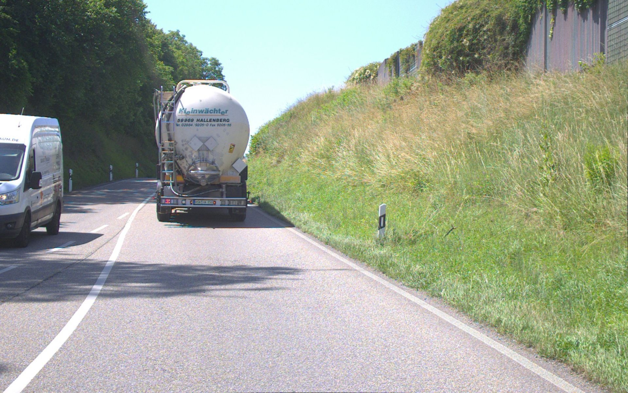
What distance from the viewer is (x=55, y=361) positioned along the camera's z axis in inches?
365

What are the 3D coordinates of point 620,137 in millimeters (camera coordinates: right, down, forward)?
(5332, -942, 19386)

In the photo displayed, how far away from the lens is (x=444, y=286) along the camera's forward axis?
563 inches

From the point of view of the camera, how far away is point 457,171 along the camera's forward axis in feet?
83.2

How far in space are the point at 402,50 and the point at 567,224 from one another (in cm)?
4530

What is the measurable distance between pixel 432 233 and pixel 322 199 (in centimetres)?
1419

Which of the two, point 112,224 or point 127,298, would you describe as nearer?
point 127,298

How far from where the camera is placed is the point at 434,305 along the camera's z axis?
42.3 ft

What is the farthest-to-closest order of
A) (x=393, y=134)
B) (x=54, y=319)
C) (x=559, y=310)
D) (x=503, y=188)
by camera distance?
1. (x=393, y=134)
2. (x=503, y=188)
3. (x=54, y=319)
4. (x=559, y=310)

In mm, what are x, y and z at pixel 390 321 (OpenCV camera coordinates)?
(808, 1323, 11556)

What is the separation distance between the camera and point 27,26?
5377 cm

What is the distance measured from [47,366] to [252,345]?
75.7 inches

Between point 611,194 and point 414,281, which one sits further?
point 611,194

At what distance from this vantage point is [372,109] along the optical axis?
45.6m

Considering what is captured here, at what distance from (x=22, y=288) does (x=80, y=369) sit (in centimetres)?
642

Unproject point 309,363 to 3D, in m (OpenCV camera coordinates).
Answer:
(-0.02, 1.38, 9.15)

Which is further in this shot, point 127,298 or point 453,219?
point 453,219

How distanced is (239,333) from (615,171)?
820 centimetres

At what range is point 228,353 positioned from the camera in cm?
969

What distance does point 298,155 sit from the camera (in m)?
51.7

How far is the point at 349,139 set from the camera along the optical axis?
40655mm

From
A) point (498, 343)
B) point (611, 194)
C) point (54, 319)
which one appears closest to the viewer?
point (498, 343)

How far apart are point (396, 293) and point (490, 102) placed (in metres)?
17.0
